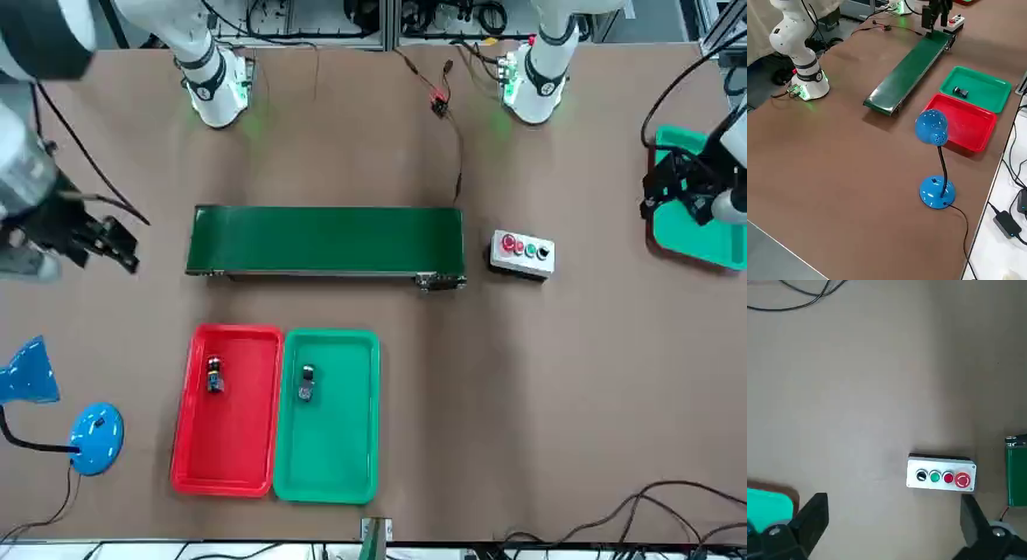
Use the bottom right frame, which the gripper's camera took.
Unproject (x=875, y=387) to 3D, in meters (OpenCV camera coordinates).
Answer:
(-0.029, -0.087, 0.632)

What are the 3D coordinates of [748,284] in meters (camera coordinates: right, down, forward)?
(-0.356, -0.352, 0.639)

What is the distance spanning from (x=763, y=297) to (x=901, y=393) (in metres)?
0.437

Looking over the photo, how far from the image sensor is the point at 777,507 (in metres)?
0.686

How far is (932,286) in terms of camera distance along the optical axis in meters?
0.591

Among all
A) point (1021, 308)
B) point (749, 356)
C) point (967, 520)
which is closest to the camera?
point (967, 520)

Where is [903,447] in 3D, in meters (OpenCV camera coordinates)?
(0.047, 0.076, 0.642)

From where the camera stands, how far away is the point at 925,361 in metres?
0.612

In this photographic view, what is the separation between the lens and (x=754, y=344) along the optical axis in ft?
2.145

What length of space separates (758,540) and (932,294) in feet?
2.101

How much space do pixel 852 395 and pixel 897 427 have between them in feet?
0.489

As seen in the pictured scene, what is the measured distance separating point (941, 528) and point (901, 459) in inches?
9.24

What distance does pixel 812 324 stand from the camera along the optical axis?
24.89 inches

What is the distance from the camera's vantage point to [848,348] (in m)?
0.629

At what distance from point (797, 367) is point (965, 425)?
0.480m

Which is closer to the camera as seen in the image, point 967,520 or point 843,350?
point 967,520

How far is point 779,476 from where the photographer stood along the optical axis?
0.687 meters

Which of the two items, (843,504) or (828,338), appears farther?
(843,504)

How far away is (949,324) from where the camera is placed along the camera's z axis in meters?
0.595

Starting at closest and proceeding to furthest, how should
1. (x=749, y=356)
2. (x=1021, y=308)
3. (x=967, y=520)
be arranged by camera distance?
1. (x=967, y=520)
2. (x=1021, y=308)
3. (x=749, y=356)

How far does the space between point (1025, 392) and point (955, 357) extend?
21.0 cm

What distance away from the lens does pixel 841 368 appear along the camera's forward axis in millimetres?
637
